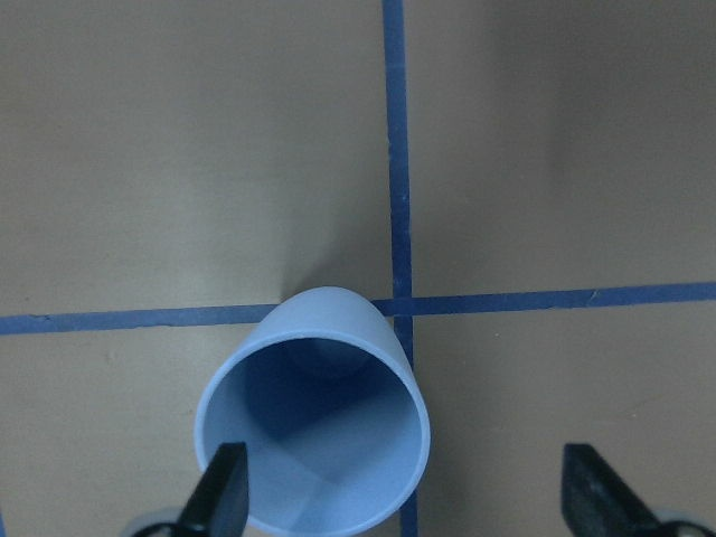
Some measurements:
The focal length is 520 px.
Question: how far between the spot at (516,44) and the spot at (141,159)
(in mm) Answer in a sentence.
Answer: The spot at (141,159) lies at a distance from the spot at (516,44) of about 189 mm.

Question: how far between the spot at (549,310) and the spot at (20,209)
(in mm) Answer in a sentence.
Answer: The spot at (20,209) lies at a distance from the spot at (549,310) of about 275 mm.

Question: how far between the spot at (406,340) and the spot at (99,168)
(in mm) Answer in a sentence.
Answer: The spot at (99,168) lies at a distance from the spot at (406,340) of about 178 mm.

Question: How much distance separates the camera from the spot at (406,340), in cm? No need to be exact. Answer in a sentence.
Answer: Looking through the camera, the spot at (406,340) is about 28 cm away.

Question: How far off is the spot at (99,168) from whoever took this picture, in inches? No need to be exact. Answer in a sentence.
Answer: The depth of the spot at (99,168) is 10 in.

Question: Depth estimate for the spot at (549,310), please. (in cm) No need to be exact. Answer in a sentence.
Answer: In camera coordinates, the spot at (549,310) has a depth of 27 cm.

